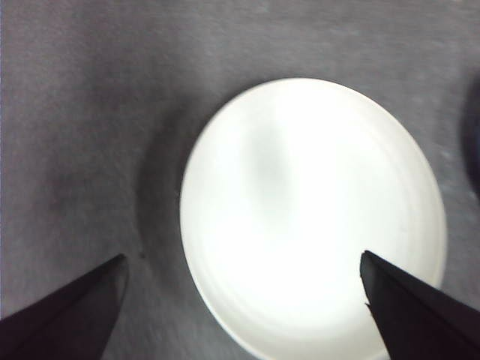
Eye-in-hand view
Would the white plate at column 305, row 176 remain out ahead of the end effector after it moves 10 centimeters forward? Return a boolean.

True

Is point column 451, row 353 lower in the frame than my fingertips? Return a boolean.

True

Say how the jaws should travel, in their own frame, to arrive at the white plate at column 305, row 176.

Right 4.7 centimeters, down 2.1 centimeters, forward 14.9 centimeters

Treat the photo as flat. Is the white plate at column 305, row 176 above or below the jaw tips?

Above

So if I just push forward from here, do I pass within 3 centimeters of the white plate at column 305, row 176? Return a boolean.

False

